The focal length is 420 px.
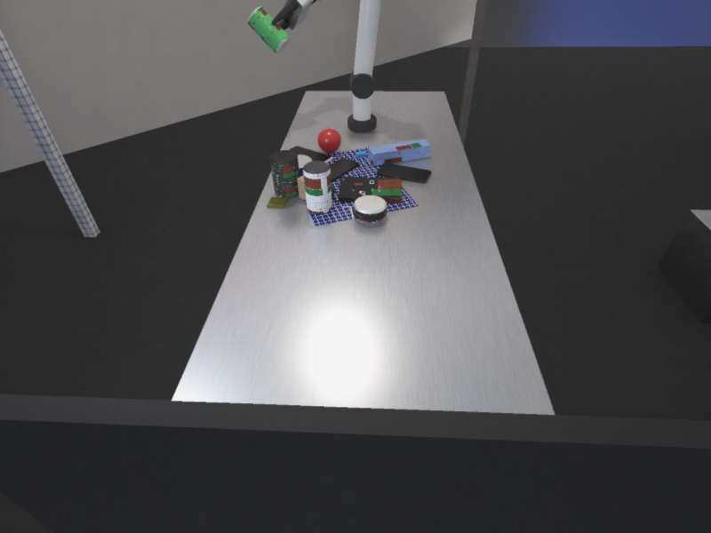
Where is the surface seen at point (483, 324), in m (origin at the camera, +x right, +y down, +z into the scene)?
(0.240, 0.110, 0.793)

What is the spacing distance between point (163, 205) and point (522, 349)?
85.81 inches

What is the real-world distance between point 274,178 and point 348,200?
0.681 feet

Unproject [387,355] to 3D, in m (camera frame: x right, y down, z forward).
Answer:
(0.055, 0.157, 0.741)

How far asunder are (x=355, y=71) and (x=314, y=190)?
23.32 inches

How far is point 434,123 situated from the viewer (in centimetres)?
155.0

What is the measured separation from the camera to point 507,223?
85.96 inches

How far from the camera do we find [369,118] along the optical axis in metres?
1.499

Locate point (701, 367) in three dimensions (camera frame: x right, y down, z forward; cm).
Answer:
(121.8, 35.5, 148.3)

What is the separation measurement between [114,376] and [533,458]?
61.58 inches

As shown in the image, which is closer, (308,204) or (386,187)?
(308,204)

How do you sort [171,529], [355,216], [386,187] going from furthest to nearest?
[386,187] → [355,216] → [171,529]

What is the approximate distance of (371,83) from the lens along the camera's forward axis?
140.0cm

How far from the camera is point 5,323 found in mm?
1689

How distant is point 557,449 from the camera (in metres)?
0.284

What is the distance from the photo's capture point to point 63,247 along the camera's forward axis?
2078 millimetres

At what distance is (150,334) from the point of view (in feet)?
5.366

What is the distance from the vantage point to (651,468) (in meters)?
0.294

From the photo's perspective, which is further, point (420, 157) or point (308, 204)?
point (420, 157)

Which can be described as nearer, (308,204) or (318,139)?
(308,204)

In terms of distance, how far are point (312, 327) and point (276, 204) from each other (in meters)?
0.447

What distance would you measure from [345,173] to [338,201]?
6.17 inches

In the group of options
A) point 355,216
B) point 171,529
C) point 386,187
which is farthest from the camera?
point 386,187
